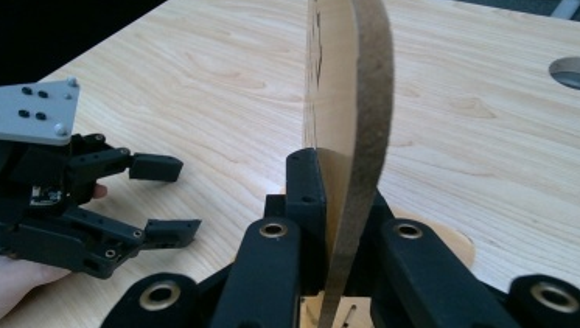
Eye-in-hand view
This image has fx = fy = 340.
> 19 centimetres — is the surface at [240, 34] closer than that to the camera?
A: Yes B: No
B
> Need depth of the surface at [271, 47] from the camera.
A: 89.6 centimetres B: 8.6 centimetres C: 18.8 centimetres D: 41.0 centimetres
D
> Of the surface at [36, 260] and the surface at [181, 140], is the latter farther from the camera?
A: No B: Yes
B
